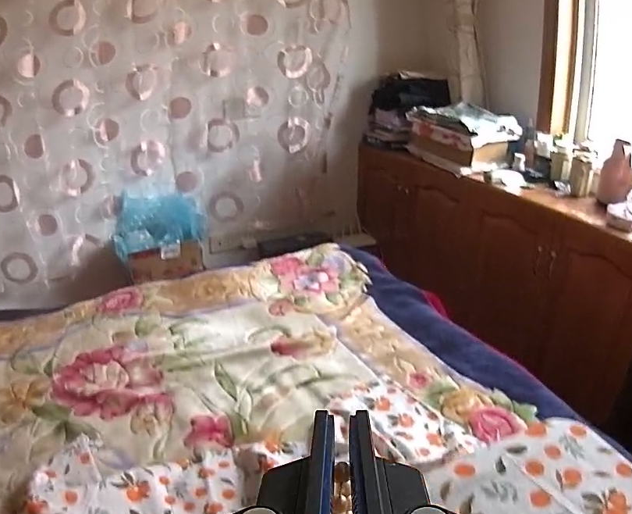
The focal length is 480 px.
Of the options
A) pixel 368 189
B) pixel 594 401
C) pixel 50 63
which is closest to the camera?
pixel 594 401

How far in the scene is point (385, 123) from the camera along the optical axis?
2147 millimetres

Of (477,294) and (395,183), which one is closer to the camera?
(477,294)

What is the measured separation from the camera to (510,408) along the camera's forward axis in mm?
882

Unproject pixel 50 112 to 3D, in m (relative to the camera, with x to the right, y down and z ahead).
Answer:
(-1.017, -0.575, 1.586)

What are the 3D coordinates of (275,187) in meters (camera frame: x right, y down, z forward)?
(-0.178, -0.310, 2.114)

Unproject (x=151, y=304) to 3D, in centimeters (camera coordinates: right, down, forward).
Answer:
(-44.6, 12.1, 124.6)

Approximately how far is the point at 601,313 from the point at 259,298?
39.80 inches

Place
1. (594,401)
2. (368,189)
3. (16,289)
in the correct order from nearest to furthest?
(594,401) < (16,289) < (368,189)

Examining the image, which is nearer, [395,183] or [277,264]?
[277,264]

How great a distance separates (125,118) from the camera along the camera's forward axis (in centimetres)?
175.9

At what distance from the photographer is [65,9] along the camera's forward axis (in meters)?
1.467

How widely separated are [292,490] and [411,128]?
80.00 inches

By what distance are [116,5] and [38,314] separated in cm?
118.3

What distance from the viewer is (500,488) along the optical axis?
0.383m

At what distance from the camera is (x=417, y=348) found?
3.582ft

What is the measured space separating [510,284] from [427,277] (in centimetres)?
45.7

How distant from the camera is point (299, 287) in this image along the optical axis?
1367mm

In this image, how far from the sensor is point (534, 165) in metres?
1.732

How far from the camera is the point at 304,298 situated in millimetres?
1323

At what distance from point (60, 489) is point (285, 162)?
66.86 inches

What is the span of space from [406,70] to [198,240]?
1.273 meters
